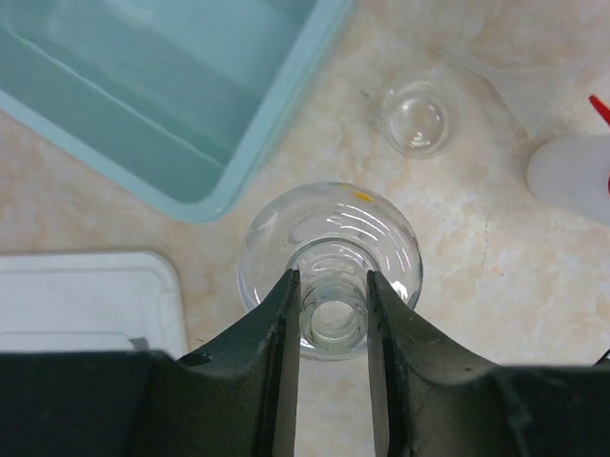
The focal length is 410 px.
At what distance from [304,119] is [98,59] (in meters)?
0.202

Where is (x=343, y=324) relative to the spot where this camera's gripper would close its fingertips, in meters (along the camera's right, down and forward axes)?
(0.004, 0.018, 0.013)

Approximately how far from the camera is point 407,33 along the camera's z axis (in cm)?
33.6

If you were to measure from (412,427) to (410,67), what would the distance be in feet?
1.100

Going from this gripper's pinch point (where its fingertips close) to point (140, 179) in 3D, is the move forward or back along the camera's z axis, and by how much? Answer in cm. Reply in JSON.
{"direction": "forward", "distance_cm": 10.2}

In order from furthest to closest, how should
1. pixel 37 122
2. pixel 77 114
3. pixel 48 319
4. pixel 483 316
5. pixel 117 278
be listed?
1. pixel 48 319
2. pixel 117 278
3. pixel 483 316
4. pixel 77 114
5. pixel 37 122

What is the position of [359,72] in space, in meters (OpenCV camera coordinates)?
(0.047, -0.134, 0.350)

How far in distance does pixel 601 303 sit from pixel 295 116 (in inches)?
12.52

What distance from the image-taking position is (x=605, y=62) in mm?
309

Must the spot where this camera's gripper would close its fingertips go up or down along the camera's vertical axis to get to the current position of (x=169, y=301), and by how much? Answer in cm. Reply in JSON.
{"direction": "down", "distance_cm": 5.3}

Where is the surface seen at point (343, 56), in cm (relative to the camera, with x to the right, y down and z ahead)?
(3.4, -14.7, 35.0)

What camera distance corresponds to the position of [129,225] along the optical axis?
422 mm

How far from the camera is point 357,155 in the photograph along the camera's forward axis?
0.363 metres

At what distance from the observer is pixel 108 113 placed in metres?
0.326

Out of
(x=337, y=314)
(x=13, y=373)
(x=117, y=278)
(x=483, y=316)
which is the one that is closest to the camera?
(x=13, y=373)

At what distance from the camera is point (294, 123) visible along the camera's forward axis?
36.9 cm

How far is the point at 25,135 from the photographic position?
0.427 m

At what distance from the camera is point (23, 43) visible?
351 millimetres

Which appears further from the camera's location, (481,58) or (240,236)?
(240,236)

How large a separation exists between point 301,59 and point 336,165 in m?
0.157

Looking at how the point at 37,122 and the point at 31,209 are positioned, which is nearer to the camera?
the point at 37,122

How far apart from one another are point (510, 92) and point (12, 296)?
53.7cm

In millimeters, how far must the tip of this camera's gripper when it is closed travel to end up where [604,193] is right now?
189

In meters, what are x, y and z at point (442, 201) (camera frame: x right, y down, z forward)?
(0.122, -0.024, 0.355)

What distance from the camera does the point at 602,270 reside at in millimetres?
338

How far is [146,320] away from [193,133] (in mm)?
198

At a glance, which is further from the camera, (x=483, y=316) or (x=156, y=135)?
(x=483, y=316)
